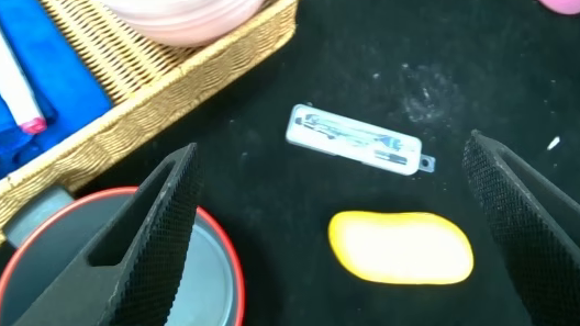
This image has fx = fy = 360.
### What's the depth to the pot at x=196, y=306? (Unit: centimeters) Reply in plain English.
Looks like 28.4 cm.

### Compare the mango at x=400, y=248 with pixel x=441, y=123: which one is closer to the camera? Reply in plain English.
The mango at x=400, y=248, I think.

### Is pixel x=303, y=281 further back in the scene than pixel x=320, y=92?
Nope

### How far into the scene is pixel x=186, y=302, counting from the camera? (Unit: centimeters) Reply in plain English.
28.4 cm, roughly.

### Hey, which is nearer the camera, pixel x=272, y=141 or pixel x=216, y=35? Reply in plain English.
That would be pixel x=216, y=35.

